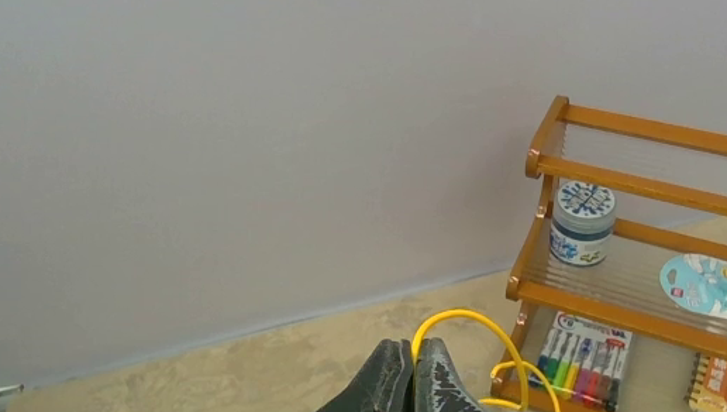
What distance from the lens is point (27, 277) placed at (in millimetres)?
701

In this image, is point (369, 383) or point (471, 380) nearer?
point (369, 383)

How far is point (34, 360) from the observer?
31.10 inches

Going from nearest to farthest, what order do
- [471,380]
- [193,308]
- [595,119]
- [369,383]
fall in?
[369,383]
[595,119]
[471,380]
[193,308]

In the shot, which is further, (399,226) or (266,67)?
(399,226)

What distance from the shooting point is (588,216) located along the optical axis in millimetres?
582

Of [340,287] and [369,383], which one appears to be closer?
[369,383]

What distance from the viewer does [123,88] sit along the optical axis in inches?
22.90

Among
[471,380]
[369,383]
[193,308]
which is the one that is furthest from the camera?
[193,308]

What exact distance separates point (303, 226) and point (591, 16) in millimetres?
390

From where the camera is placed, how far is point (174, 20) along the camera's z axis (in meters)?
0.551

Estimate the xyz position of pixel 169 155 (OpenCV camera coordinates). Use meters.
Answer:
(-0.188, -0.048, 0.633)

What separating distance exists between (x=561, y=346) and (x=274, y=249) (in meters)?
0.361

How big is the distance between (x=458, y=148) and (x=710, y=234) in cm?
32.0

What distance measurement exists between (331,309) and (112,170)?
0.328 meters

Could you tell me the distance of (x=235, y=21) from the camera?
0.559 m

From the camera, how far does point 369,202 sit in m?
0.718

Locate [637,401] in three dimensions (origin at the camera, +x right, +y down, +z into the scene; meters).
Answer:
(0.314, 0.224, 0.647)

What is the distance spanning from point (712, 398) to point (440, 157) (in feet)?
1.338

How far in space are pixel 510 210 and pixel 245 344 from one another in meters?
0.385

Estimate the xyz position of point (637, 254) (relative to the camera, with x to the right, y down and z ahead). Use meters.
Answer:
(0.297, 0.052, 0.621)

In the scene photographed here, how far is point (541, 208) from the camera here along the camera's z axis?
2.103 feet

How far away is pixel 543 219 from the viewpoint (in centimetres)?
63.7
